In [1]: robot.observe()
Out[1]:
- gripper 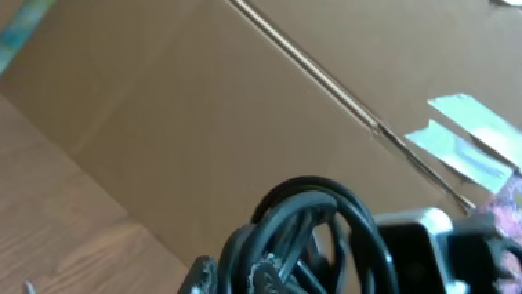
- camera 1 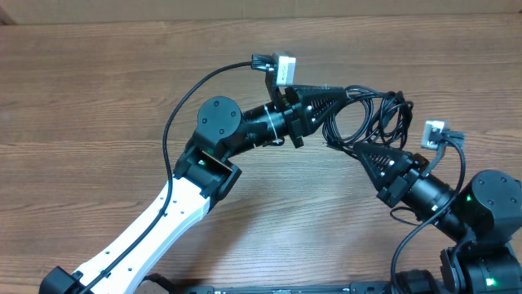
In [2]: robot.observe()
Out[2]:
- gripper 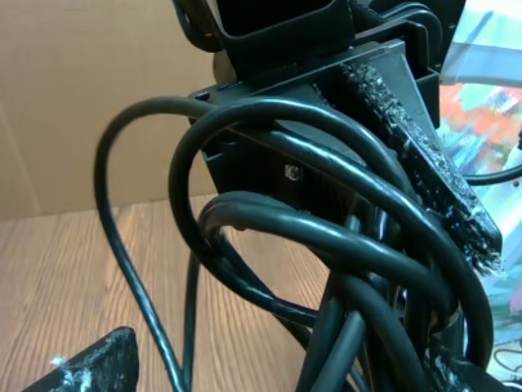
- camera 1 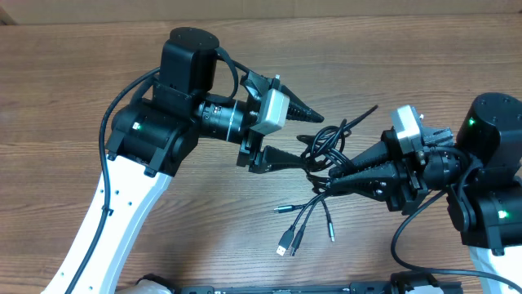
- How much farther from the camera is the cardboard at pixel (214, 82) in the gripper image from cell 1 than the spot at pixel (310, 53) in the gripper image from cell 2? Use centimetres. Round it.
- 65 cm
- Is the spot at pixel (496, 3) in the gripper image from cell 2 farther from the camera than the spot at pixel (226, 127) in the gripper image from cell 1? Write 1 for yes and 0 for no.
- 0
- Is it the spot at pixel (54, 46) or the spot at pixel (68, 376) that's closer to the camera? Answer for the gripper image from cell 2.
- the spot at pixel (68, 376)
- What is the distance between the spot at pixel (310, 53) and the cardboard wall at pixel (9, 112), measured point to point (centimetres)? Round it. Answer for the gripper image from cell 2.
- 79 cm
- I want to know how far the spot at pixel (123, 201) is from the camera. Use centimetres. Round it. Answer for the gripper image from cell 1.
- 86 cm
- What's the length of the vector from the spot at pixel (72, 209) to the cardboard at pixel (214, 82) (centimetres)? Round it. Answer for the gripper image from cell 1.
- 33 cm
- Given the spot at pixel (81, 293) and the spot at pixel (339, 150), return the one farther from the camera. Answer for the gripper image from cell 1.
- the spot at pixel (339, 150)
